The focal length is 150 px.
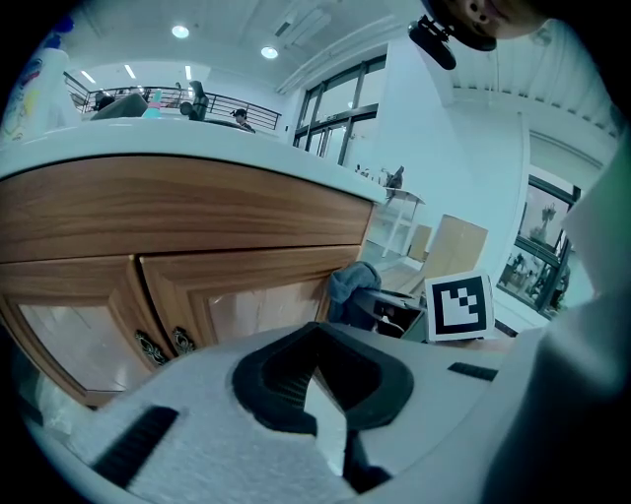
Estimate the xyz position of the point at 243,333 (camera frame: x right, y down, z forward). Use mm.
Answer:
(-98, 115, 176)

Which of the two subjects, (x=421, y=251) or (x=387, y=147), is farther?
(x=387, y=147)

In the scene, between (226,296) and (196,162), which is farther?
(226,296)

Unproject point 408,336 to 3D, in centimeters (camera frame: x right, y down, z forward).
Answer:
(10.5, 9.7, 13.6)

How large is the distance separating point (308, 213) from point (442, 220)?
2243mm

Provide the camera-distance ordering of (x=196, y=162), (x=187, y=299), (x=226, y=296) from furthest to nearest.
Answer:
(x=226, y=296), (x=187, y=299), (x=196, y=162)

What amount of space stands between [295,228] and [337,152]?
13.002 ft

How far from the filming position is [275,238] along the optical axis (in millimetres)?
146

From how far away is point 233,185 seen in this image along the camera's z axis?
0.338ft

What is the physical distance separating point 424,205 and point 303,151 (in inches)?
90.20

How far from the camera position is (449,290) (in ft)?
0.379

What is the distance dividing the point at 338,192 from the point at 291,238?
8.0 cm

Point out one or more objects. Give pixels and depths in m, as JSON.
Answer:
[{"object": "wooden cabinet", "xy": [177, 213], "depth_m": 0.085}]

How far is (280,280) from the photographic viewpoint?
17.3 cm

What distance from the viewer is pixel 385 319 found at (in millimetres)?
179

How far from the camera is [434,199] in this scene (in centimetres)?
165.8

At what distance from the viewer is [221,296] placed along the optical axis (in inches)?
5.41

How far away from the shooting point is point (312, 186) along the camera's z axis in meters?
0.147
